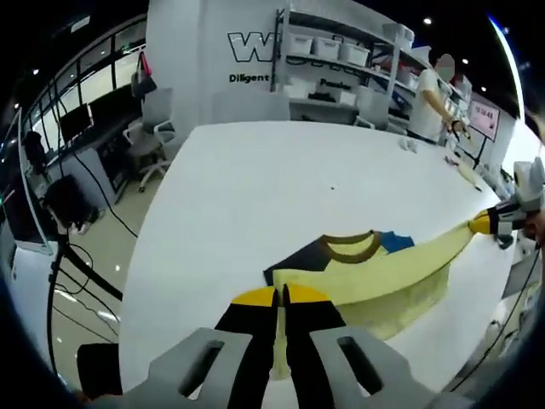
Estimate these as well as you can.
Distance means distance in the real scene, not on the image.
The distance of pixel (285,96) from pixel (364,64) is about 1511 mm.
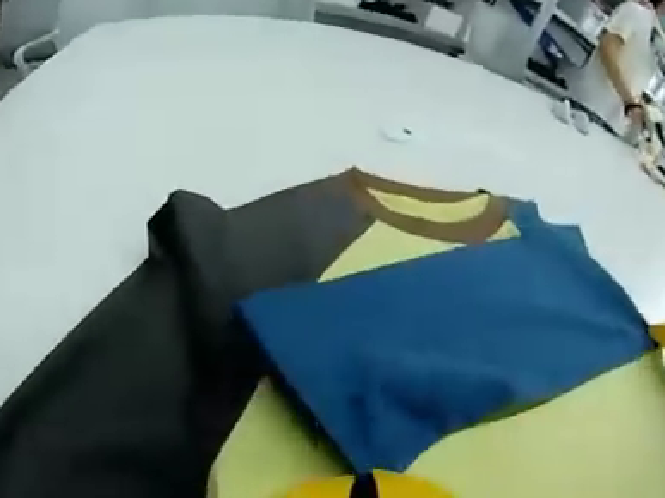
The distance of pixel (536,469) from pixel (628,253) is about 358 mm.
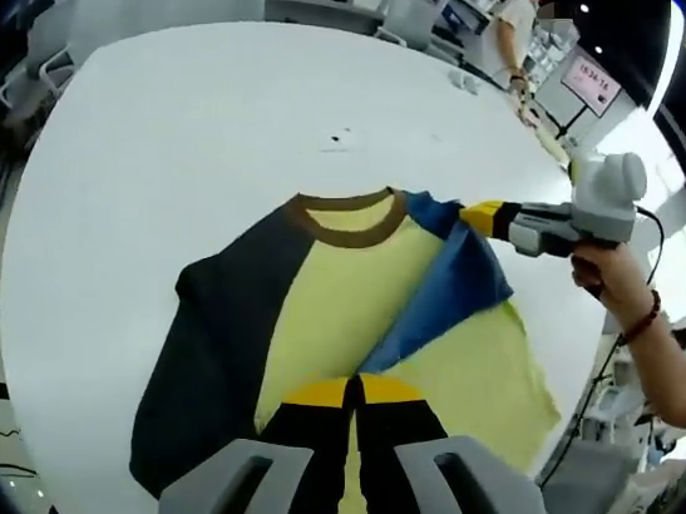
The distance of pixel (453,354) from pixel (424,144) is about 341 mm.
